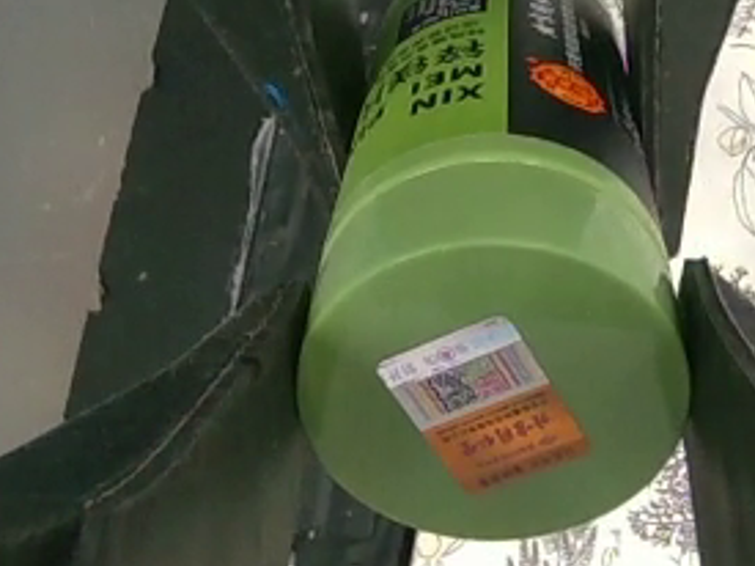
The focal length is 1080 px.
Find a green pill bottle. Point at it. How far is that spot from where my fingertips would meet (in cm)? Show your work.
Where the fingertips would meet: at (498, 299), depth ≈ 14.9 cm
Green pill bottle: at (492, 355), depth ≈ 13.0 cm
Forward = object depth − fingertip depth = 13.0 − 14.9 = -1.9 cm
Right of the fingertips ≈ -0.1 cm
Down from the fingertips ≈ 0.4 cm
Distance = √(forward² + right² + down²) = √((-1.9)² + (-0.1)² + 0.4²) = 1.9 cm
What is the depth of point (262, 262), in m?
0.36
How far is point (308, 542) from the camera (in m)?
0.34
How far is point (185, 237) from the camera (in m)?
0.37
